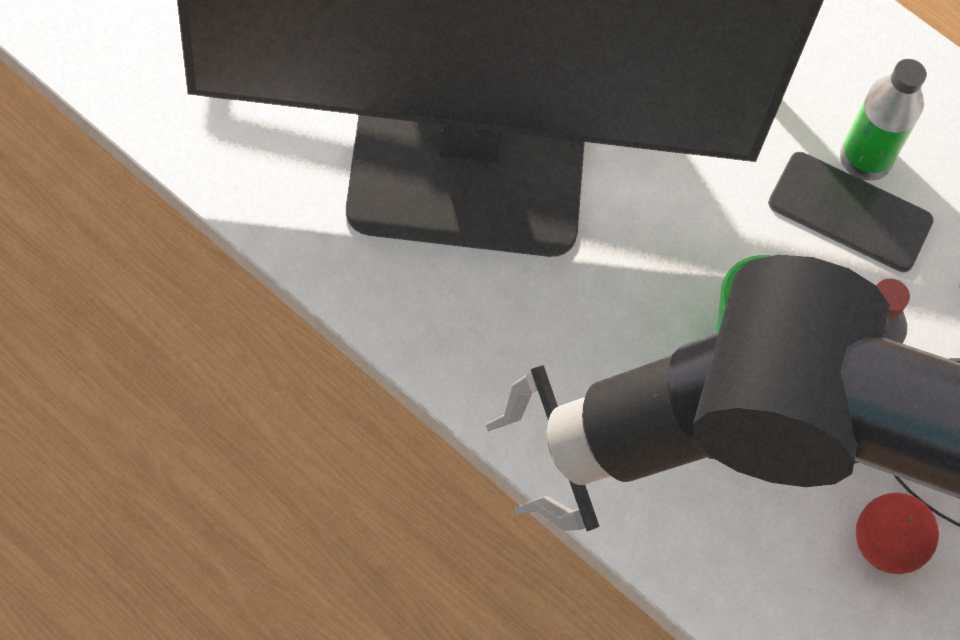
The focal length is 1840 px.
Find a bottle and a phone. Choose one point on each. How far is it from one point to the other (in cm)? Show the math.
Bottle: pixel (884, 121), depth ≈ 170.8 cm
Phone: pixel (851, 211), depth ≈ 177.2 cm
Gap across the image ≈ 8.2 cm
Depth gap = 177.2 - 170.8 = 6.4 cm
Distance = sqrt(gap across the image^2 + depth gap^2) = sqrt(8.2^2 + 6.4^2) = 10.4 cm
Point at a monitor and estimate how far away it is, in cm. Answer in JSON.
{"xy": [499, 85], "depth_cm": 162.5}
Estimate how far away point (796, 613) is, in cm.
160.0
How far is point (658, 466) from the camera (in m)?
1.248
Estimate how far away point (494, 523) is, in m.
2.404
